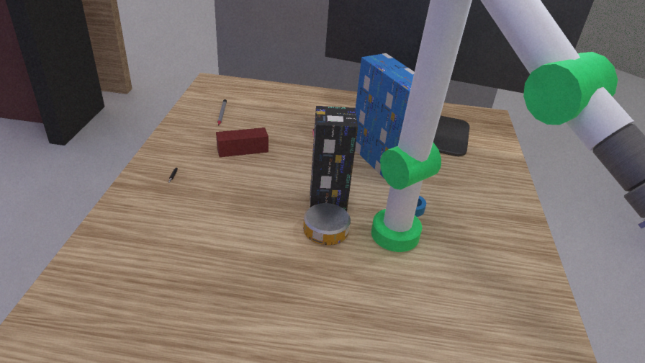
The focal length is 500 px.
lens-to-can at <326, 224> distance: 0.882 metres
measured depth of the box at <332, 155>: 0.877 metres
the block at <242, 142> depth value: 1.079 metres
camera range to the spot at pixel <469, 142>: 1.208 metres
the spot at pixel <296, 117> distance from viewpoint: 1.250 metres
the spot at pixel <397, 147> depth value: 0.805 metres
est. distance the can at <326, 224> to the spot at pixel <469, 142>: 0.508 metres
the spot at pixel <119, 108> distance to camera: 2.432 metres
